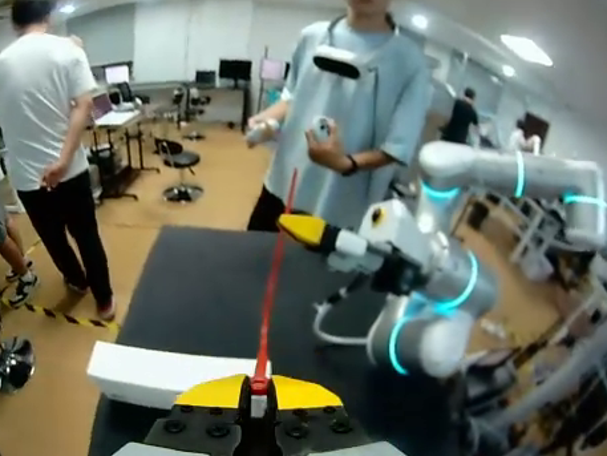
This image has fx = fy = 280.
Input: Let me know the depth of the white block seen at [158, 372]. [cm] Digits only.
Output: 32
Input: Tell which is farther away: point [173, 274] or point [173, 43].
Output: point [173, 43]
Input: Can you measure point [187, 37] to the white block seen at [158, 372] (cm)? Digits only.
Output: 506
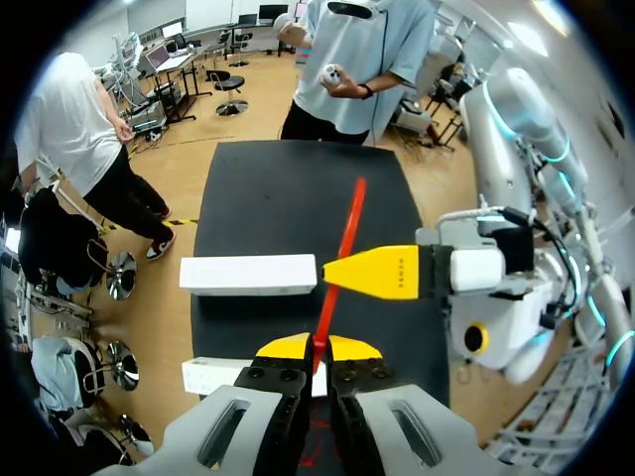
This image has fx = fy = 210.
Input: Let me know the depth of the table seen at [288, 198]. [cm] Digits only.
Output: 59
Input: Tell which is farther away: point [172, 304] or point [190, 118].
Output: point [190, 118]
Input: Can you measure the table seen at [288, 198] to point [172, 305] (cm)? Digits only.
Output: 110
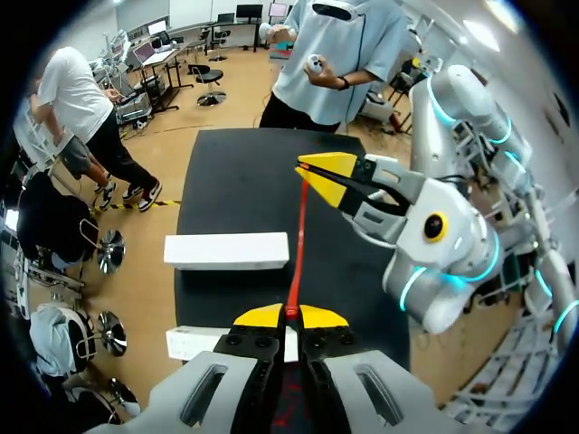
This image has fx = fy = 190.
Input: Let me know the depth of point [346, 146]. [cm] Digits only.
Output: 73
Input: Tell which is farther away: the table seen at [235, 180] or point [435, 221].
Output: table seen at [235, 180]
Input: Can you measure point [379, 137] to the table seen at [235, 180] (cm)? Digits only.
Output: 217
